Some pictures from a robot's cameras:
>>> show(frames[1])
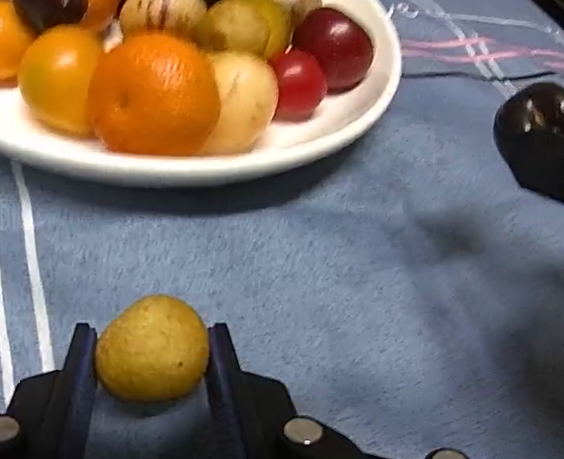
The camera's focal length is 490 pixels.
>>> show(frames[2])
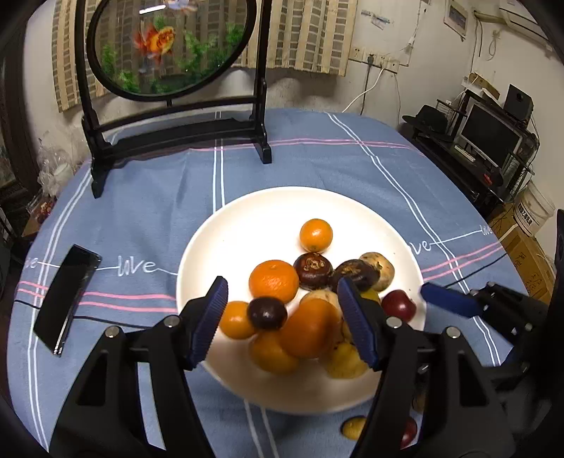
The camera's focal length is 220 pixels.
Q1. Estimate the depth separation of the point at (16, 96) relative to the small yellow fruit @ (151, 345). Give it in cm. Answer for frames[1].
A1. 7.6 cm.

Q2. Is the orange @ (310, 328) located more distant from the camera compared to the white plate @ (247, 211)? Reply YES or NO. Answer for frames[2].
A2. NO.

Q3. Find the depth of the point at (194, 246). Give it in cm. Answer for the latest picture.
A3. 20.9 cm.

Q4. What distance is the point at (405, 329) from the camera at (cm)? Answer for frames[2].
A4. 6.7 cm.

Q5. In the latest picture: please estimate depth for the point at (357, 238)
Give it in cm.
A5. 26.3 cm.

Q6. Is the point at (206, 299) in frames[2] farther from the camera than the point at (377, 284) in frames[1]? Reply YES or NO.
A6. NO.

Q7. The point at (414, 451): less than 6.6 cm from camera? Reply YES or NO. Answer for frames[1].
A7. NO.

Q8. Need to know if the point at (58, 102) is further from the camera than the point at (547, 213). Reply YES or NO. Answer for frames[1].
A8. NO.

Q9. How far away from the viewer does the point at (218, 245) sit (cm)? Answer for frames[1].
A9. 17.3 cm.

